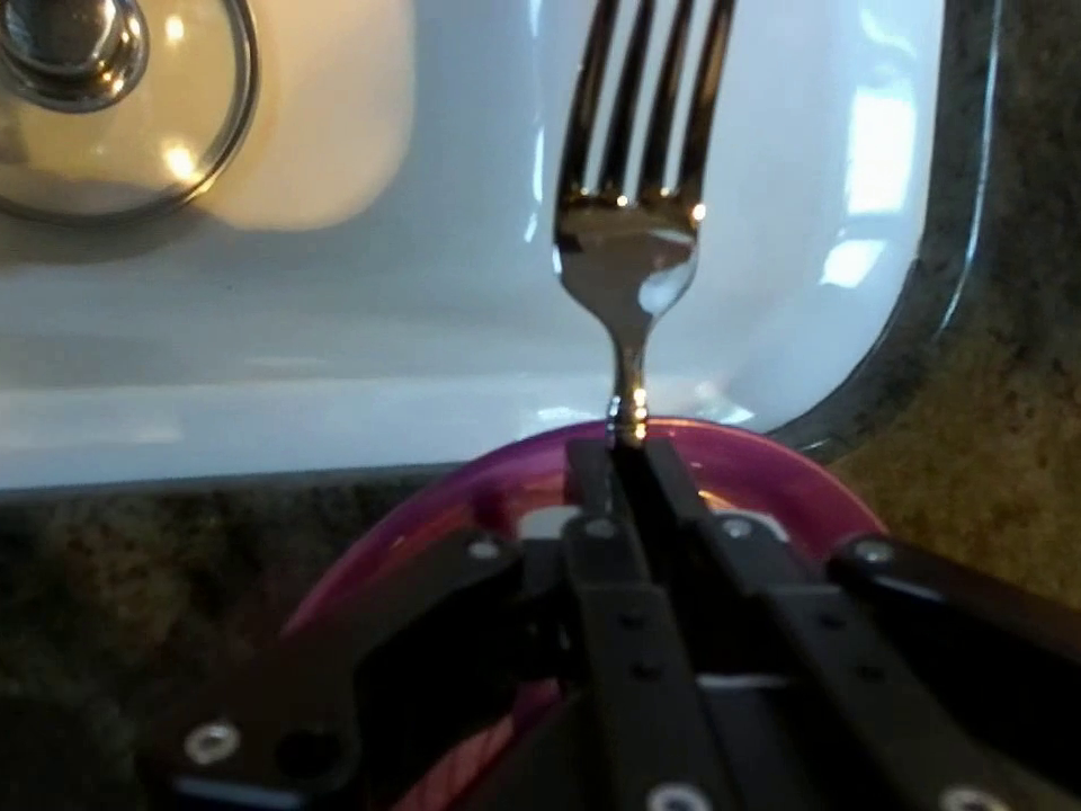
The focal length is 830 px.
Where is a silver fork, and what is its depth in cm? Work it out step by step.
Position in the image: (643, 108)
Edges: (557, 205), (698, 225)
Size in the image = √((698 - 557)² + (225 - 205)²) = 142 px
Actual size ≈ 2.7 cm
Depth = focal length × actual size / size in the image = 830 × 2.7 / 142 = 15.8 cm
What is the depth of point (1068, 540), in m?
0.251
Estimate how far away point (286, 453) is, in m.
0.201
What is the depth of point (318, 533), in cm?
18.7
